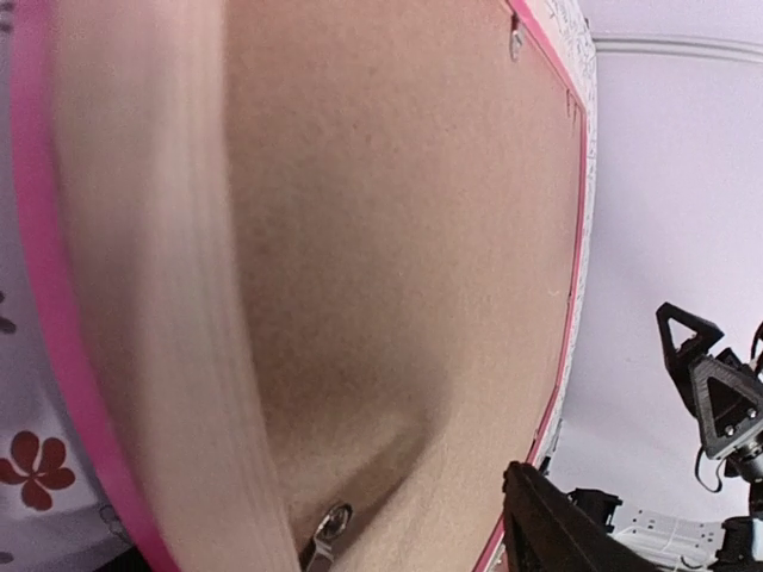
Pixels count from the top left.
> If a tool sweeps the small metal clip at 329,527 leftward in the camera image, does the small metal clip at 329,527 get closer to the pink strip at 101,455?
Yes
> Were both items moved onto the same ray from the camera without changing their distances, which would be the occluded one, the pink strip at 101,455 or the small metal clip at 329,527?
The small metal clip
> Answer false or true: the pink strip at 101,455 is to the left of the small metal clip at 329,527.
True
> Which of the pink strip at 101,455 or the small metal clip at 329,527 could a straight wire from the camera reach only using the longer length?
The small metal clip
